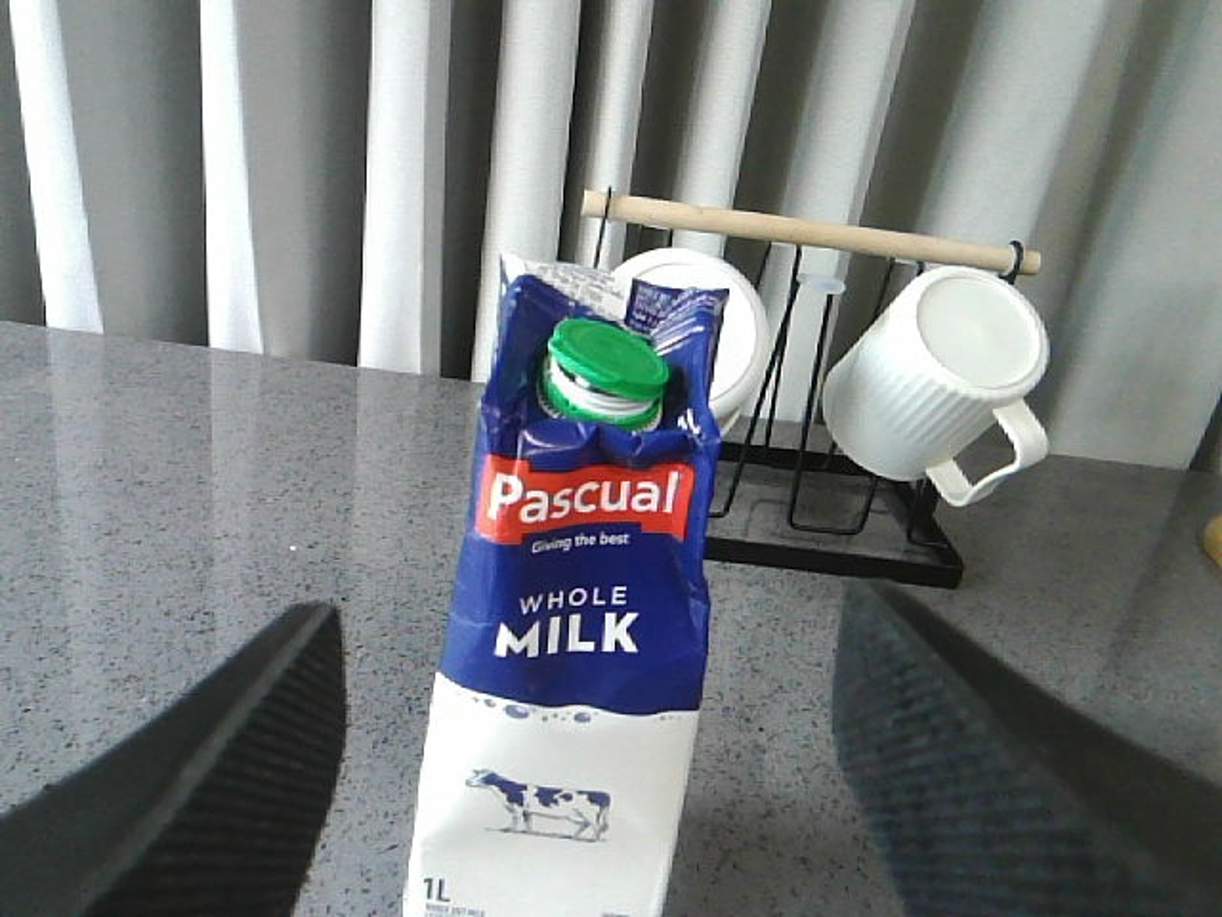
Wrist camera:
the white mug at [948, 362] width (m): 0.10
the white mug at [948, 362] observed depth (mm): 440
